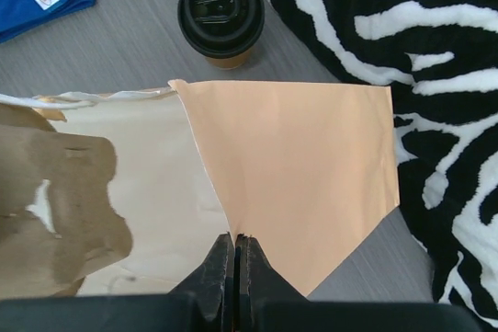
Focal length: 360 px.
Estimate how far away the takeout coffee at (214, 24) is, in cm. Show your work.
True size ≈ 8.6 cm
Endpoints: (178, 24), (263, 24)
Apparent size = 263 - 178 = 85 px
Depth = focal length × true size / apparent size = 360 × 8.6 / 85 = 36.4 cm
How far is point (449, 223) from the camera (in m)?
0.41
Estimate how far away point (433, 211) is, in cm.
43.9
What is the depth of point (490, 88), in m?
0.30
